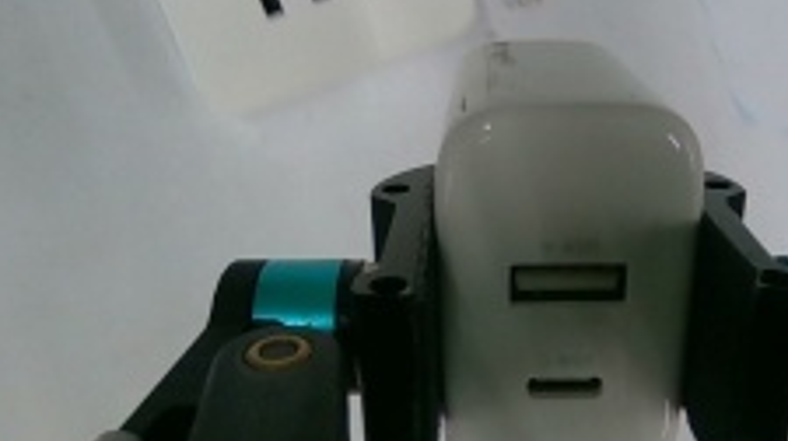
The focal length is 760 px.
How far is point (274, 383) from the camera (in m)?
0.07
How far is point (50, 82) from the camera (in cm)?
23.9
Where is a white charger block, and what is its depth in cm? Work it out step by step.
Pixel: (572, 309)
Edges: (443, 267), (695, 267)
Apparent span = 695 - 443 = 252 px
Physical span ≈ 3.1 cm
Depth = focal length × physical span / apparent span = 760 × 3.1 / 252 = 9.3 cm
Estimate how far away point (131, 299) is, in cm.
25.3
